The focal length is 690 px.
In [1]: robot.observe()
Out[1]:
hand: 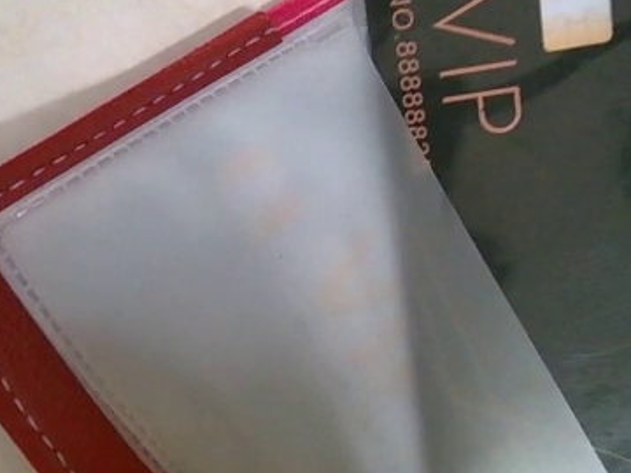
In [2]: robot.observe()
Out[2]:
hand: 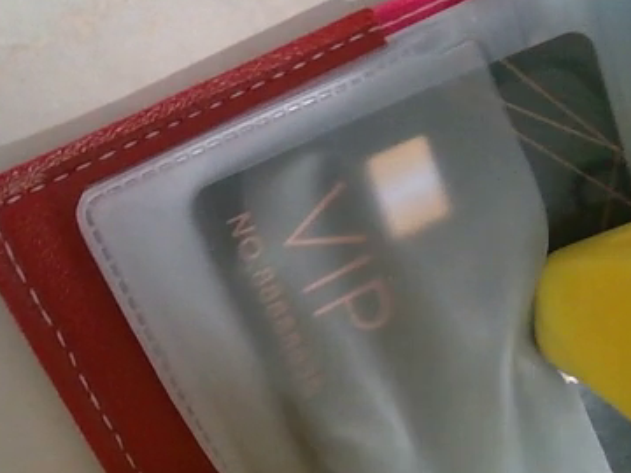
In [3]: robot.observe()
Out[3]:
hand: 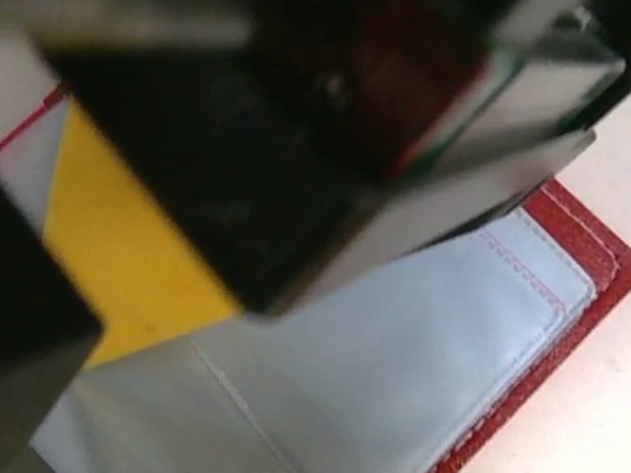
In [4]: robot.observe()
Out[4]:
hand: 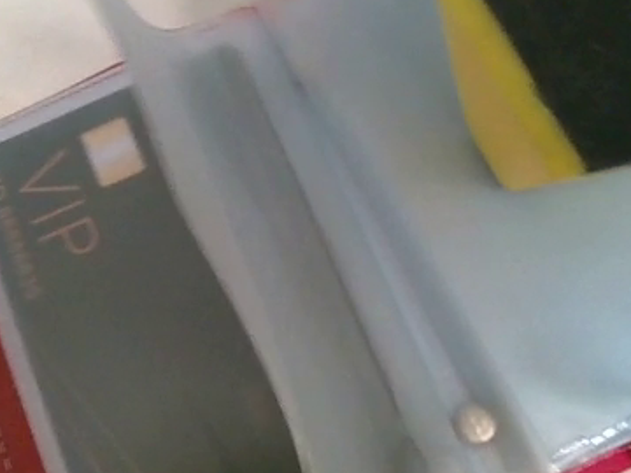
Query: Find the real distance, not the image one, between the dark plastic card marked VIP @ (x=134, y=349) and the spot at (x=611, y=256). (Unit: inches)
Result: 3.4 in
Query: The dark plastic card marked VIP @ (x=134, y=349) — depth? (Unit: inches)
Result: 4.9 in
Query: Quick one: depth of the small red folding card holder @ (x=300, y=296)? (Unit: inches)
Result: 4.8 in
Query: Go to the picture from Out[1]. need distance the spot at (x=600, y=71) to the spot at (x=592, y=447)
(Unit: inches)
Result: 2.2 in
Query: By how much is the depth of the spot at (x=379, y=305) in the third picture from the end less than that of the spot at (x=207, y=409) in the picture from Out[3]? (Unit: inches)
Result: 1.3 in
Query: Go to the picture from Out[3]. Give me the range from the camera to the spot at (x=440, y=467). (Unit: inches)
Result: 4.9 in
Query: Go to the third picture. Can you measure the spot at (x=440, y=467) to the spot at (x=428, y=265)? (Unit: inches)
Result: 1.5 in
